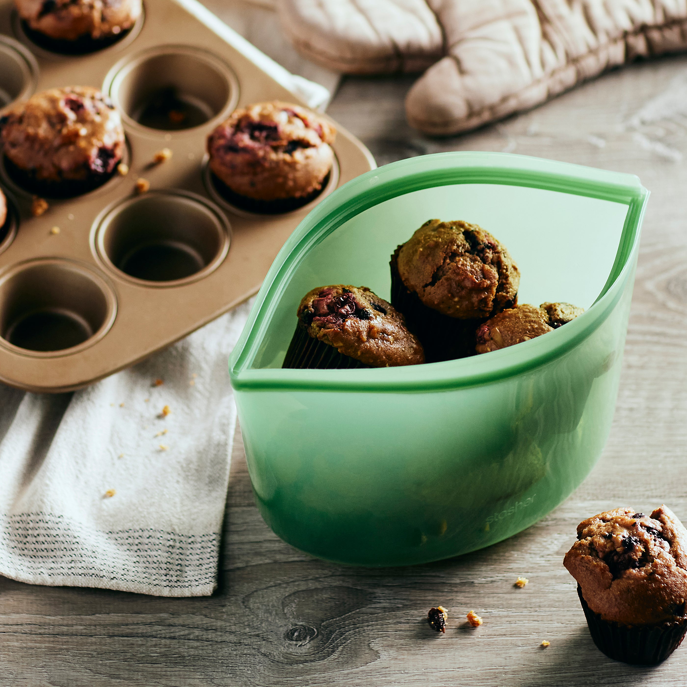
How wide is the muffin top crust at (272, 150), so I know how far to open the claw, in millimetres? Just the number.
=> 71
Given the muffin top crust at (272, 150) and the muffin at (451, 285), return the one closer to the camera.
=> muffin
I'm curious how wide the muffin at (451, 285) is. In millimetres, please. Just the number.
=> 67
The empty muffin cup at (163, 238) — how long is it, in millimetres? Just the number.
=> 79
